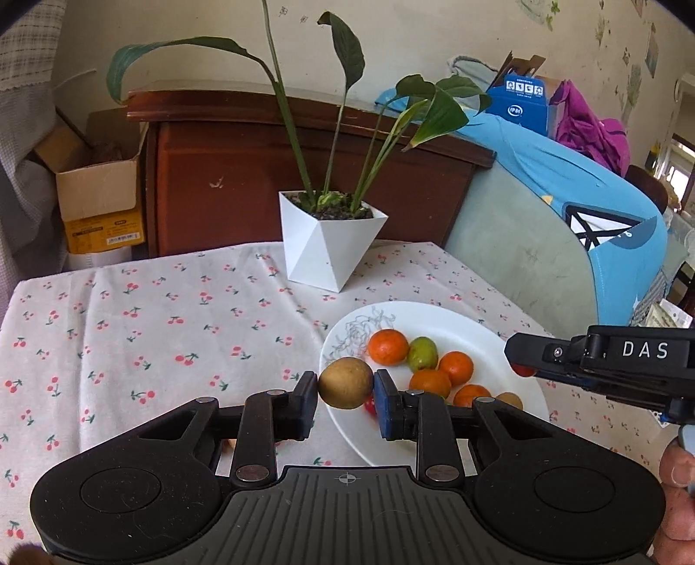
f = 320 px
Give me the depth of pixel <618, 207>. Answer in inches. about 11.4 inches
Please compare the leafy plant near <346, 54> and the blue cushion near <586, 208> and say which is nearer to the camera. the leafy plant
depth of the round brown fruit near <346, 383>
Answer in inches. about 5.3 inches
Along the viewing direction, how far away is the green fruit near <422, 353>, in inches? about 9.7 inches
Hey, which is nearer the camera, the cherry-print tablecloth near <143, 330> or the white plate near <473, 330>? the cherry-print tablecloth
